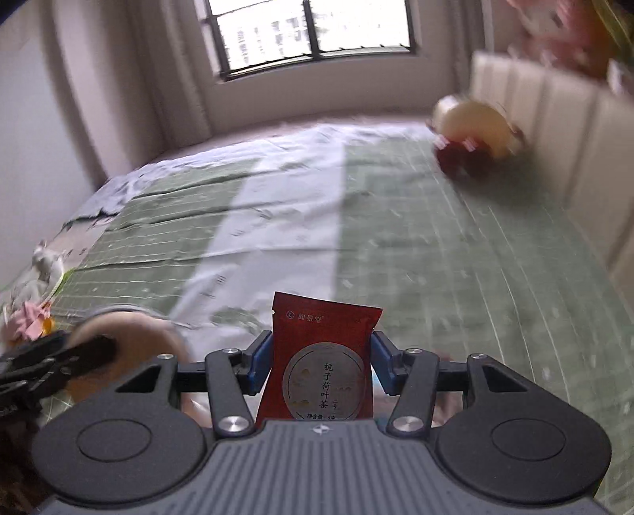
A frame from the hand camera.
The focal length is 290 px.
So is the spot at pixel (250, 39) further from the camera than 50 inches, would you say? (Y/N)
Y

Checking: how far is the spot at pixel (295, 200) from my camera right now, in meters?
0.723 meters

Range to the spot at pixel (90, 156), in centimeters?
131.7 centimeters

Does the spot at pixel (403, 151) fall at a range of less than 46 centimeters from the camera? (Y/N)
N

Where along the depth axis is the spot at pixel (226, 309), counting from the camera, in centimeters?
50.1 centimeters

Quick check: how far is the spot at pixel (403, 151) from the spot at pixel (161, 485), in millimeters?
957 millimeters

